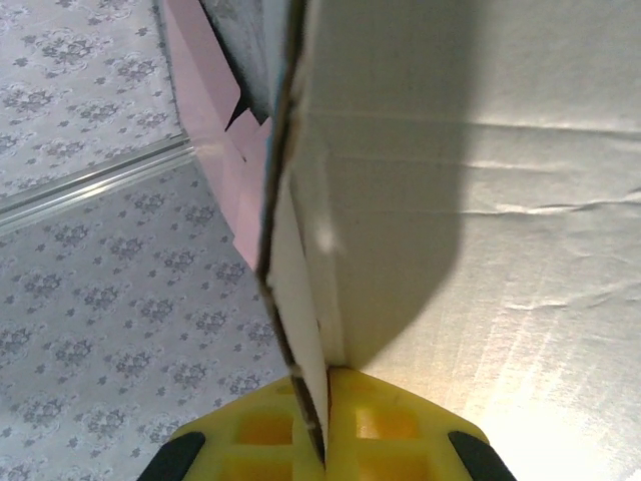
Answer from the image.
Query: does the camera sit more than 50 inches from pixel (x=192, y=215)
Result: no
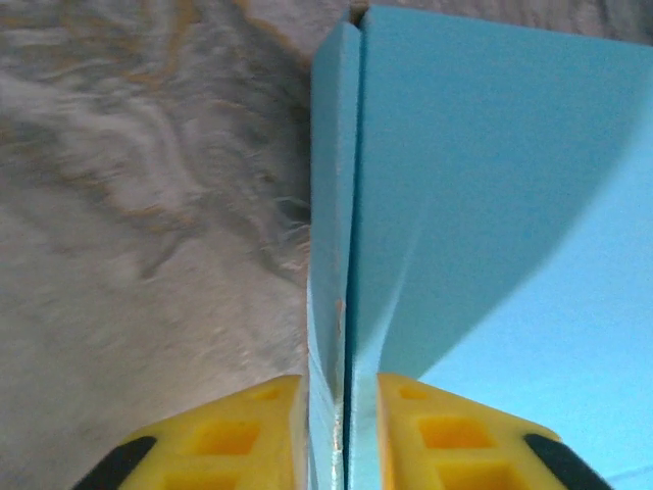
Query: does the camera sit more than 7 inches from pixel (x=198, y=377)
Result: no
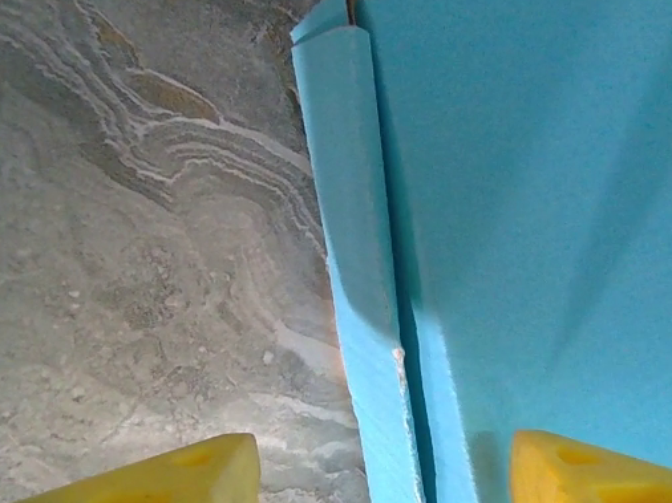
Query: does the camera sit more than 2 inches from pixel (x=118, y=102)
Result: yes
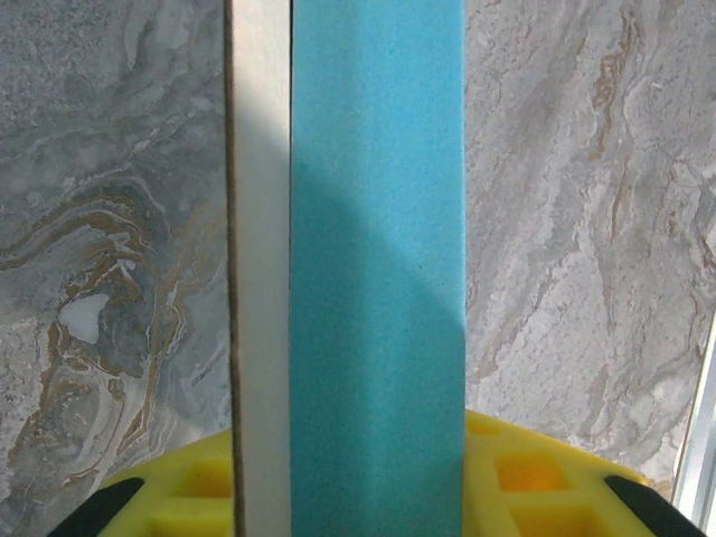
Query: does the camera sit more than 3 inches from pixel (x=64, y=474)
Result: yes
